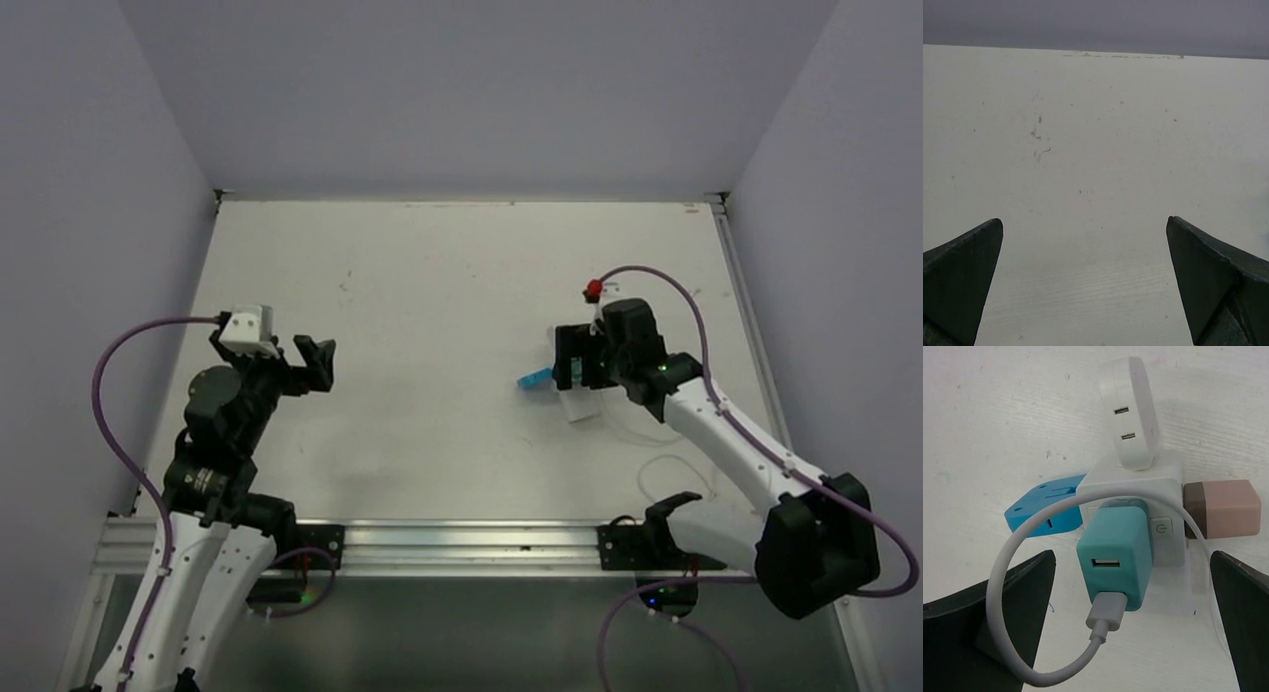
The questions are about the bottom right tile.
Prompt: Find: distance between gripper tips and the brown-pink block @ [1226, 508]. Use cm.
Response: Around 6.7 centimetres.

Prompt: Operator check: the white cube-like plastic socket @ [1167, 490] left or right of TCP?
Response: Right.

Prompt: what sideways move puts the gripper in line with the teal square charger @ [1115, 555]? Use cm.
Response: Left by 0.7 centimetres.

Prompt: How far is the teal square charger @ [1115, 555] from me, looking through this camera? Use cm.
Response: Around 12.6 centimetres.

